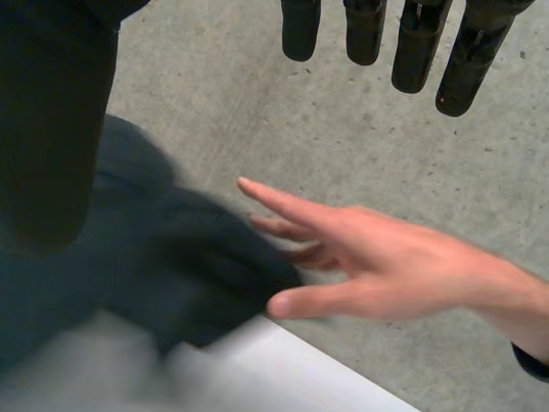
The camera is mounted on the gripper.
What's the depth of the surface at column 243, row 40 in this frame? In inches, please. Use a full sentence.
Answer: The range from the camera to the surface at column 243, row 40 is 27.8 inches.
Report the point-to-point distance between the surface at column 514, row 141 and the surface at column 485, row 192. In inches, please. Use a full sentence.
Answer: As the crow flies, the surface at column 514, row 141 to the surface at column 485, row 192 is 3.6 inches.
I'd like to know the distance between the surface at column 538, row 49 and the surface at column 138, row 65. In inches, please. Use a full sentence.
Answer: In the real scene, the surface at column 538, row 49 and the surface at column 138, row 65 are separated by 26.6 inches, point to point.
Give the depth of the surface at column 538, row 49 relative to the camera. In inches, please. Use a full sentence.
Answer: The surface at column 538, row 49 lies at roughly 23.6 inches from the camera.
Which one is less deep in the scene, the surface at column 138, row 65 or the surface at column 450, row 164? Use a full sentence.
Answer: Comparing the surface at column 138, row 65 with the surface at column 450, row 164, the nearer to the camera is the surface at column 450, row 164.
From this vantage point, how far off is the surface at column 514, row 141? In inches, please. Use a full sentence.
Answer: The surface at column 514, row 141 sits 24.5 inches from the camera.
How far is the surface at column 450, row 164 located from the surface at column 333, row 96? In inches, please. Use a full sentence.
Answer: A string stretched from the surface at column 450, row 164 to the surface at column 333, row 96 would measure 8.8 inches.
